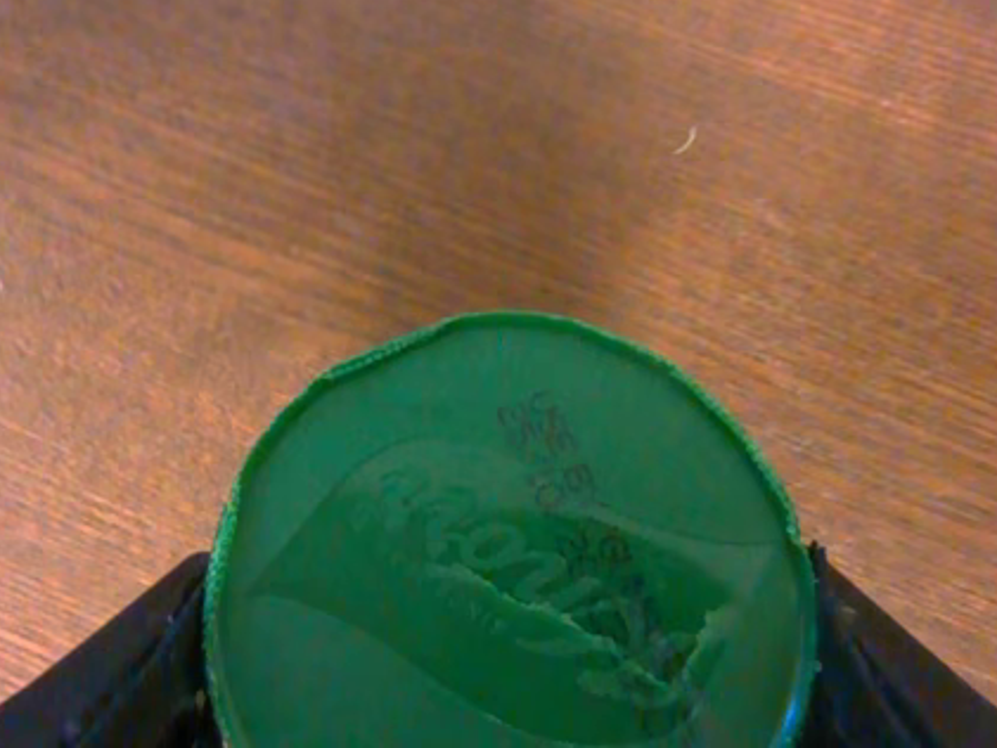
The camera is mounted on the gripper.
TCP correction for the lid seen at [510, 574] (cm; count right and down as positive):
0, -2
